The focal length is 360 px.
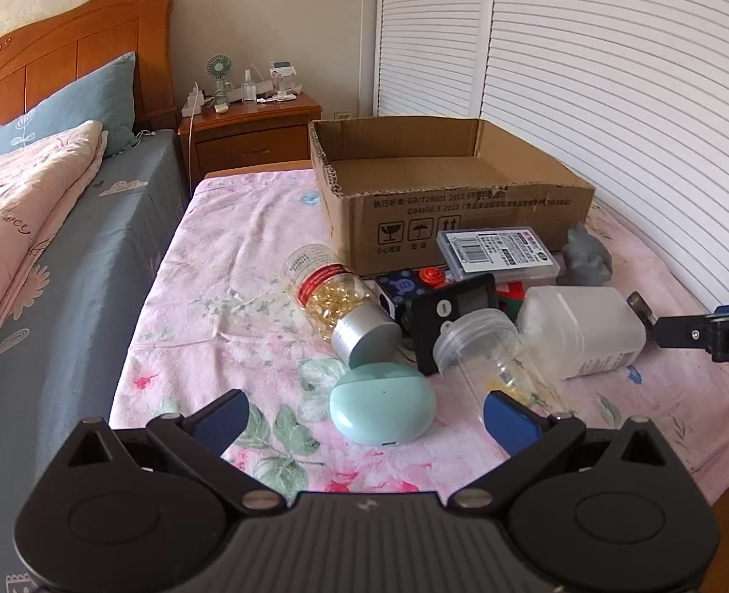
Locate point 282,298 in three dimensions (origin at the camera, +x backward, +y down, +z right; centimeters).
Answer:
(-27.8, 0.2, -6.4)

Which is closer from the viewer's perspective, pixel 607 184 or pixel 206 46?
pixel 607 184

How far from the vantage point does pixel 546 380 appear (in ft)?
0.720

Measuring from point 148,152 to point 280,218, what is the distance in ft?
2.600

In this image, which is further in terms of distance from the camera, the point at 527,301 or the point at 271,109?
the point at 271,109

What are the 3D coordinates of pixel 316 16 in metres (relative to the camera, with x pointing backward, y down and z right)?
(-1.148, -1.154, -0.198)

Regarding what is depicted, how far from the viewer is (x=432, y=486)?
0.558ft

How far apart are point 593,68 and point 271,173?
1.926 feet

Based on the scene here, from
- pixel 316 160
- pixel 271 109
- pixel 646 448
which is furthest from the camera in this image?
pixel 271 109

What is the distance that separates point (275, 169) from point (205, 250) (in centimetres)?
20.2

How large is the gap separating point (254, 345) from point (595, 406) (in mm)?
241

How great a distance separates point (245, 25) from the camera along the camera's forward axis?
107.2 centimetres

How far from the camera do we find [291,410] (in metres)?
0.206

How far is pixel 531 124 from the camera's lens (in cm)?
65.5

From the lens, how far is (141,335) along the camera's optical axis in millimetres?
247

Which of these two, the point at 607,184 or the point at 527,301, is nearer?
the point at 527,301

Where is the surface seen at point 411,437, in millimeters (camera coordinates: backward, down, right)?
(-183, 76, 25)

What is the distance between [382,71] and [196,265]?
137.4 centimetres

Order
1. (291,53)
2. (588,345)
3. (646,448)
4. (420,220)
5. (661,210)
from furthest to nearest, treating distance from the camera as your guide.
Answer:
(291,53), (661,210), (420,220), (588,345), (646,448)

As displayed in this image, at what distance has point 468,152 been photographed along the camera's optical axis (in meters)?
0.498

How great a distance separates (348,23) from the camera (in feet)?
3.961

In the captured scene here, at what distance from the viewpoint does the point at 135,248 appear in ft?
1.808

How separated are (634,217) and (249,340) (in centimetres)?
61.5
